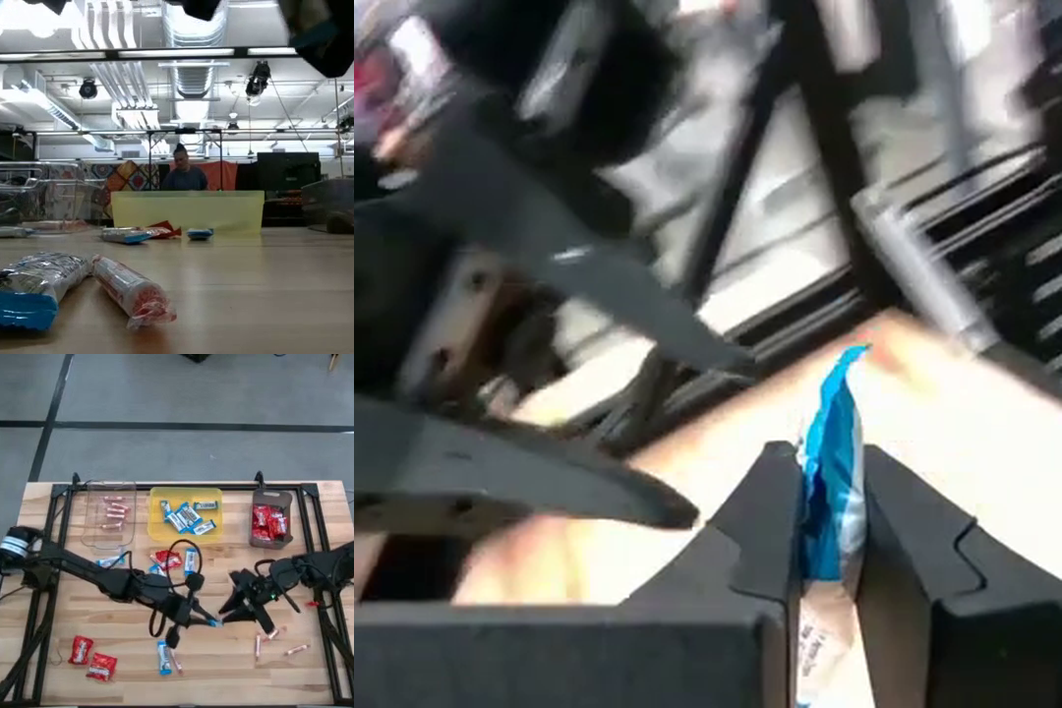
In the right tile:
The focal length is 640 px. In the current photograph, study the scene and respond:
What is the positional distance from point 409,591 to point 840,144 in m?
0.41

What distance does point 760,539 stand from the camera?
0.07 metres

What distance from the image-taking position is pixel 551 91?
0.525ft

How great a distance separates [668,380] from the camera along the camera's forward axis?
50.1 centimetres

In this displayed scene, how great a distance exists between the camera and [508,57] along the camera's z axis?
0.16m

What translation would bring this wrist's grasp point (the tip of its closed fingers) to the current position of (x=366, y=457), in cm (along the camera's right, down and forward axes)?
(-8.6, 0.0, 2.1)

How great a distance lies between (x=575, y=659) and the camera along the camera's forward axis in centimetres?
3.6

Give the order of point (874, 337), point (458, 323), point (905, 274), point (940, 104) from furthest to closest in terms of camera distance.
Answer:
point (940, 104), point (874, 337), point (905, 274), point (458, 323)

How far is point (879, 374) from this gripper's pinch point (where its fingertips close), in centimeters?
37.6

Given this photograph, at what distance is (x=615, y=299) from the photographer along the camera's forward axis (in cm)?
12.3

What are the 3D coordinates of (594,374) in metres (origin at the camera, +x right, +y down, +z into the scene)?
(-0.107, 0.020, 0.623)

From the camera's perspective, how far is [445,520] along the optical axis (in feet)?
0.48

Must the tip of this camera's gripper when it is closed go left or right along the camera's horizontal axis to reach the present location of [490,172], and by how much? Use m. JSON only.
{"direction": "left", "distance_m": 0.062}

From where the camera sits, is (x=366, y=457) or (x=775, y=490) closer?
(x=775, y=490)

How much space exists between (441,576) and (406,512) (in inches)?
1.70

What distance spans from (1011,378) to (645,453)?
273 mm

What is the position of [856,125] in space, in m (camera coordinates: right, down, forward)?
(0.110, -0.169, 0.462)

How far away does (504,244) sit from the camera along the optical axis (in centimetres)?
13.1

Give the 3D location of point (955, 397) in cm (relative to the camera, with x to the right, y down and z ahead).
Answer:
(16.7, 3.0, 41.7)

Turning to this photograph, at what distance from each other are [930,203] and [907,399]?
0.28 metres

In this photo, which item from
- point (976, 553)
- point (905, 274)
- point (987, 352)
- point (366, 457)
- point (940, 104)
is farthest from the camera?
point (940, 104)

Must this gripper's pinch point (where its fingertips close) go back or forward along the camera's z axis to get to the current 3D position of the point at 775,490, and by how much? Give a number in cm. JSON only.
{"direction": "back", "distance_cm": 2.4}

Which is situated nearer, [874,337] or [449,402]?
[449,402]

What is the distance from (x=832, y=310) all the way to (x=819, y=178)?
0.374 feet

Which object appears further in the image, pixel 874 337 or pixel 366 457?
pixel 874 337

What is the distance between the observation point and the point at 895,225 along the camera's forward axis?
1.563 ft

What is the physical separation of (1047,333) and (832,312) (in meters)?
0.23
